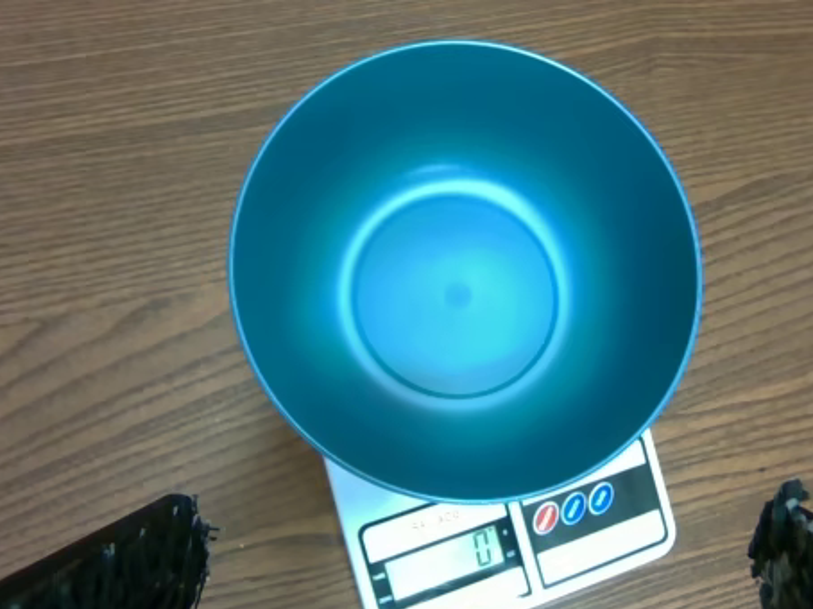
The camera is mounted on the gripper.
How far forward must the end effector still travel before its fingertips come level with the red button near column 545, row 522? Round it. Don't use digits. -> thirteen centimetres
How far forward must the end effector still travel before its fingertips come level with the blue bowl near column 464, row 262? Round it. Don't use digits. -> eighteen centimetres
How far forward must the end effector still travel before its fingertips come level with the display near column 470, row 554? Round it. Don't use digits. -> twelve centimetres
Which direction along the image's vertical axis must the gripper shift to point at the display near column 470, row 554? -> down
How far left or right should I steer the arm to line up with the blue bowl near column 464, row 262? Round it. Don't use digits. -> left: one centimetre
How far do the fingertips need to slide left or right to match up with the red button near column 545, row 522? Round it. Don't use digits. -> right: three centimetres
